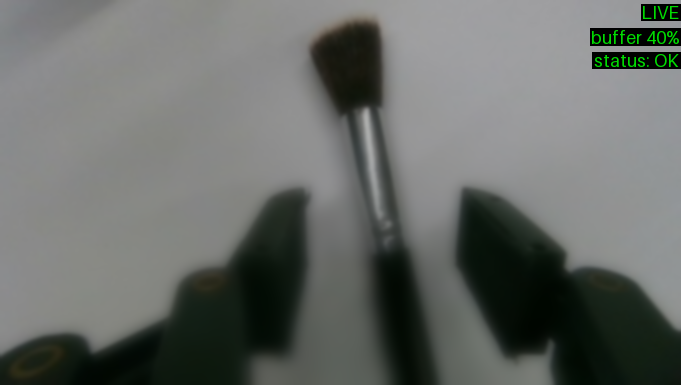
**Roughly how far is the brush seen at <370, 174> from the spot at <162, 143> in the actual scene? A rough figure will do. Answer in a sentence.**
The Euclidean distance from the brush seen at <370, 174> to the spot at <162, 143> measures 7 cm.

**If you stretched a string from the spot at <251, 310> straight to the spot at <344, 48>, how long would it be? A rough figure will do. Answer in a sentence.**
The distance from the spot at <251, 310> to the spot at <344, 48> is 9 cm.

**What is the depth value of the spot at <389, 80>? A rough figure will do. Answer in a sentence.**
The distance between the camera and the spot at <389, 80> comes out to 13 cm.

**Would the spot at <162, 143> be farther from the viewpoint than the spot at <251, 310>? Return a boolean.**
true

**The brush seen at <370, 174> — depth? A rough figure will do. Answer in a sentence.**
The brush seen at <370, 174> appears at a camera distance of 12 cm.

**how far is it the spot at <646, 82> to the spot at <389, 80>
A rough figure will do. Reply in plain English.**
Straight-line distance, the spot at <646, 82> to the spot at <389, 80>: 9 cm.

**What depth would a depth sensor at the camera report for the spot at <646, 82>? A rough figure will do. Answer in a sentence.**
The estimated depth of the spot at <646, 82> from the camera is 13 cm.

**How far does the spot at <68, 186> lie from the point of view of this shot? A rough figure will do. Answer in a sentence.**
The image puts the spot at <68, 186> at a depth of 13 cm.

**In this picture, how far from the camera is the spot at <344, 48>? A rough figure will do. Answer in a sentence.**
Seen from the camera, the spot at <344, 48> lies at a depth of 12 cm.

